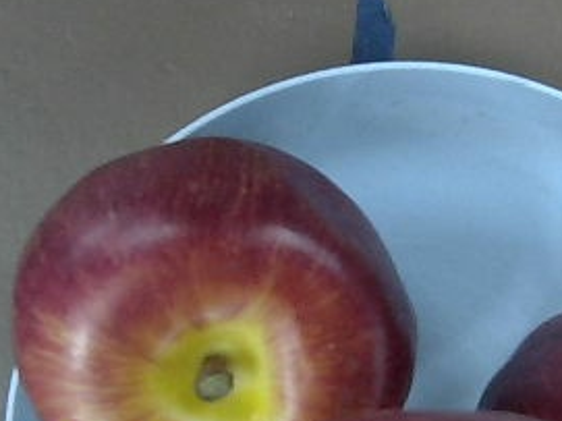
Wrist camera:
Input: Say the depth of point (560, 50). Measure in mm.
Output: 228 mm.
Input: Looking at this photo, what's the depth of point (498, 359) in mm?
Output: 233 mm.
Input: does the camera sit more than 90 mm from point (538, 403)
Yes or no?
Output: Yes.
Input: Is point (424, 154) more remote from the camera than point (366, 401)? Yes or no?
Output: Yes.
Input: What depth would a depth sensor at the camera report for point (241, 343) in mm?
Output: 167 mm.
